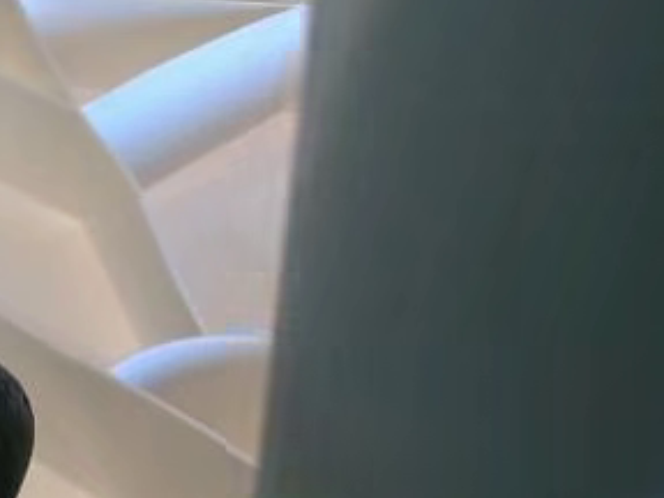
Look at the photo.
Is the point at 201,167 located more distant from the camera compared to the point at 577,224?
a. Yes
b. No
a
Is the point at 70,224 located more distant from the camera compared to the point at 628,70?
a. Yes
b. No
a
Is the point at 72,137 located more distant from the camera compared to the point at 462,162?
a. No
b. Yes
b
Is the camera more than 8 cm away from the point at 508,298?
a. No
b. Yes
a
